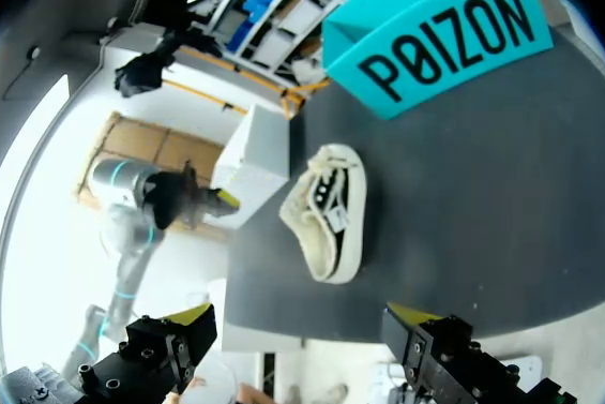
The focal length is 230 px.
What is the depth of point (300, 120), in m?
0.676
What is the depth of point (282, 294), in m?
0.506
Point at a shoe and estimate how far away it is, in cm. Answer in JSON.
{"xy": [322, 210], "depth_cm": 33.2}
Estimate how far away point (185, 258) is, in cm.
150.2
